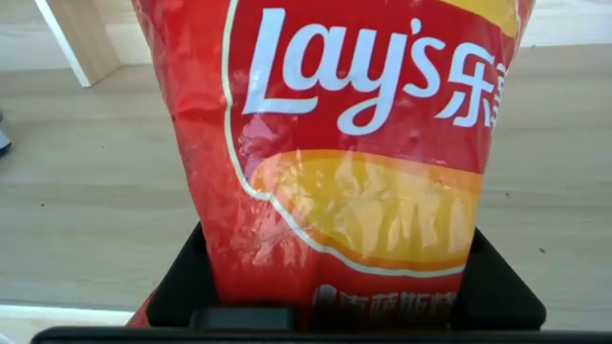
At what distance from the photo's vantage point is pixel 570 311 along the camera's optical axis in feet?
0.777

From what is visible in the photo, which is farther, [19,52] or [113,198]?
[19,52]

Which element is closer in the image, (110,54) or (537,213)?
(537,213)

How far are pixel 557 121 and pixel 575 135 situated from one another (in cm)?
2.6

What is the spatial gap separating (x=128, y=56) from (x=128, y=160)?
1.021 feet

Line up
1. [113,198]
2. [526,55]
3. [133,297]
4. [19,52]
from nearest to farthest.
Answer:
[133,297], [113,198], [526,55], [19,52]

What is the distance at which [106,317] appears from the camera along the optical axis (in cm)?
23.5

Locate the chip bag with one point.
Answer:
[344,162]

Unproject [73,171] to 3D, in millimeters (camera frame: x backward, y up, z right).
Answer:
(-370, 4, -277)

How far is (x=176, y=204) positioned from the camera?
31.6cm

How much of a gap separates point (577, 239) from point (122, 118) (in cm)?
54.5

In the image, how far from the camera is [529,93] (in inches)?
16.45

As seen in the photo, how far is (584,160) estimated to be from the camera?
338 millimetres

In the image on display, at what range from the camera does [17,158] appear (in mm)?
397

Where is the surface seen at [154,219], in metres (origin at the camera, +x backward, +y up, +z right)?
(-0.304, -0.044, -0.148)

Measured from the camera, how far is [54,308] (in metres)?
0.243

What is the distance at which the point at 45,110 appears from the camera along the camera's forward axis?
48.7 cm

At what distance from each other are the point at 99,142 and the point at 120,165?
2.76 inches
